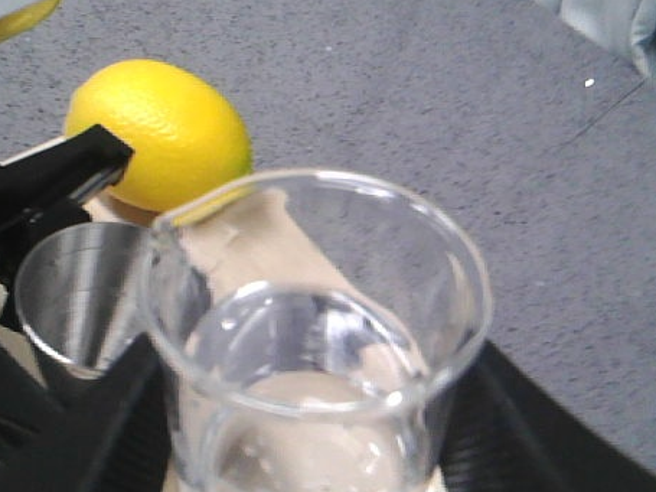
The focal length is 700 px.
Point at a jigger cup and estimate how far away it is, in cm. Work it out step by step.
Pixel: (85, 290)
Edge pixels: (75, 380), (82, 226)
Size in the image = sqrt((82 - 75)^2 + (380 - 226)^2) = 154 px
Actual size ≈ 3.9 cm
Depth = focal length * actual size / size in the image = 700 * 3.9 / 154 = 17.7 cm
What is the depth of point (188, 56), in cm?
43.5
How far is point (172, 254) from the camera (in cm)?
11.2
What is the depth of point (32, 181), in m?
0.218
